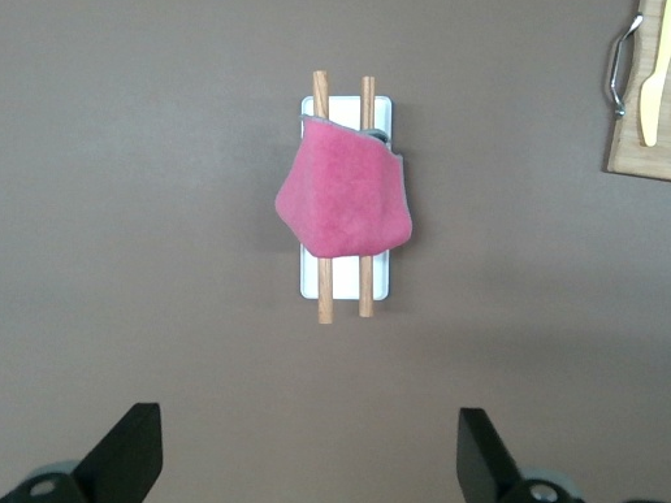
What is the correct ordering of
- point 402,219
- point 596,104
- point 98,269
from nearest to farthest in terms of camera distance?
point 402,219, point 596,104, point 98,269

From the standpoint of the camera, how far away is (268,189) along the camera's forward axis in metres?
0.614

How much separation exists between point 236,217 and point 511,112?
1.158ft

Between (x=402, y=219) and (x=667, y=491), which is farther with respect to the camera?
(x=667, y=491)

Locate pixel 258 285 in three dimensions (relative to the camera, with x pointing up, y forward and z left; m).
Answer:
(-0.042, 0.626, 0.095)

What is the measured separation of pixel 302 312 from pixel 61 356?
0.318 meters

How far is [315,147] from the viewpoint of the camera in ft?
1.559

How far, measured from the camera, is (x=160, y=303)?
63.6cm

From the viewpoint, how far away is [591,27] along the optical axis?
1.877ft

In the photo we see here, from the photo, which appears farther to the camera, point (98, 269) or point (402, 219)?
point (98, 269)

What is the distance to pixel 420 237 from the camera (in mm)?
607

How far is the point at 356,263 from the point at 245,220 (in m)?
0.150

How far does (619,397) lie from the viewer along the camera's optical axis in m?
0.608

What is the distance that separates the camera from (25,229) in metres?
0.638

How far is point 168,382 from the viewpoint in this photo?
0.645m

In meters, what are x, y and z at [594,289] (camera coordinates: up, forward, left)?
(-0.045, 0.599, -0.312)

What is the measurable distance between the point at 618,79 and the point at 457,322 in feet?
1.116
